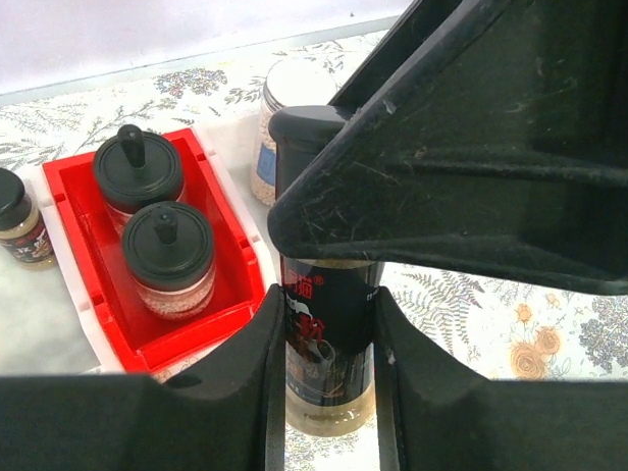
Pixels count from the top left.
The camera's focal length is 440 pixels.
[request] the surface at (304, 188) or the surface at (203, 114) nearer to camera
(A) the surface at (304, 188) (B) the surface at (203, 114)
[reply] A
[request] Find the depth of the surface at (375, 129).
(A) 9.0 cm (B) 14.5 cm (C) 3.4 cm (D) 5.6 cm
[reply] A
[request] depth of the surface at (464, 90)
(A) 8.3 cm (B) 4.2 cm
[reply] A
[request] How far does the camera sit from the surface at (266, 389)?
(A) 3.6 cm (B) 1.8 cm (C) 7.0 cm
[reply] C
[request] What depth would a depth sensor at the camera report for the surface at (453, 171)?
(A) 9.0 cm (B) 31.6 cm (C) 4.8 cm (D) 16.8 cm
[reply] A
[request] distance the surface at (203, 114) and the surface at (304, 188)
(A) 90.9 cm (B) 43.7 cm (C) 189.0 cm (D) 392.9 cm
[reply] B
